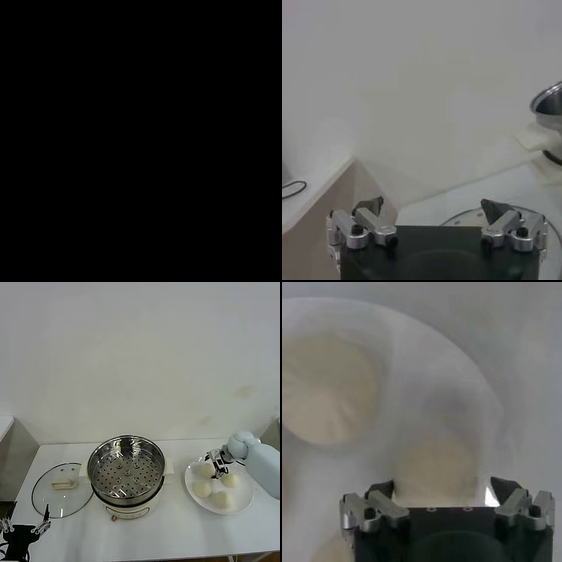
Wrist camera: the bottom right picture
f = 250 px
What's the distance from my viewpoint to the plate seen at (491,396)? [millimeters] 248
Estimate depth: pixel (423,376). [millimeters] 232
Is pixel (557,502) more distant from the camera than 800 mm? Nope
Tell me how far into the scene pixel (302,490) sits, measured from the camera. [millimeters] 207
So is pixel (462,327) further from the camera than 500 mm, would you say? Nope
